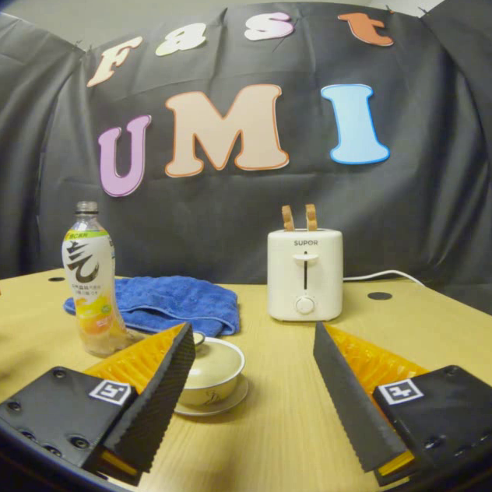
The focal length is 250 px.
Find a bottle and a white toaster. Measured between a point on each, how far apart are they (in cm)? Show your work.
Bottle: at (88, 245), depth ≈ 24.5 cm
White toaster: at (302, 251), depth ≈ 42.2 cm
Difference in the image plane ≈ 27.8 cm
Depth difference = 42.2 − 24.5 = 17.7 cm
Straight-line distance = √(difference in the image plane² + depth difference²) = √(27.8² + 17.7²) = 33.0 cm
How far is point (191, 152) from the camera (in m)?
0.753
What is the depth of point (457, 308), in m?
0.371
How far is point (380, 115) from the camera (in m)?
0.673
